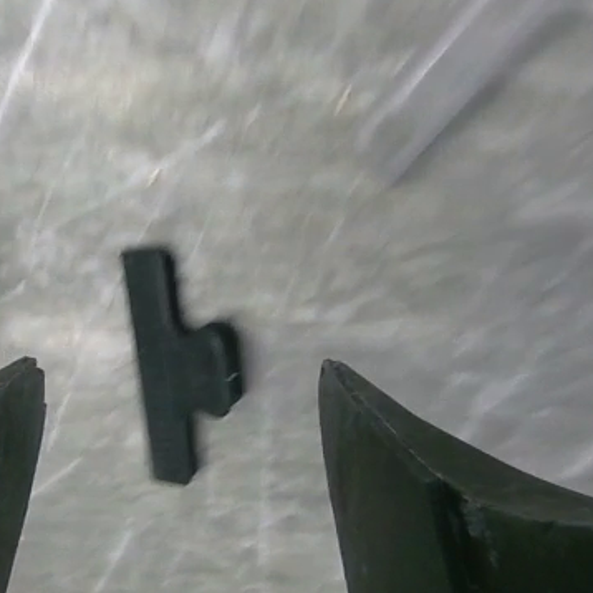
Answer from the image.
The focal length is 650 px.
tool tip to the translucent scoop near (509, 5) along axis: 5.8 in
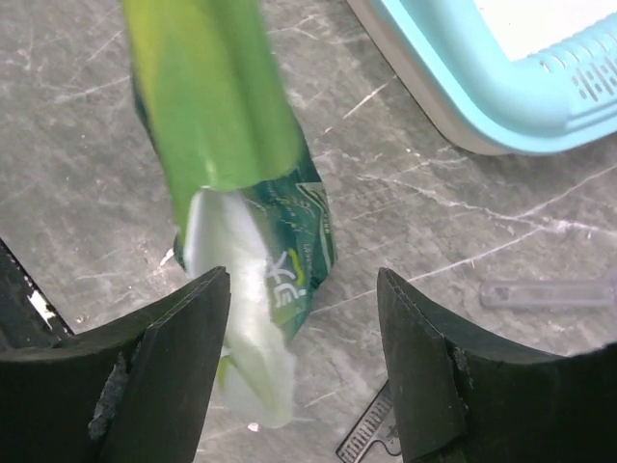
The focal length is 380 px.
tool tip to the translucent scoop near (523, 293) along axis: 4.4 in
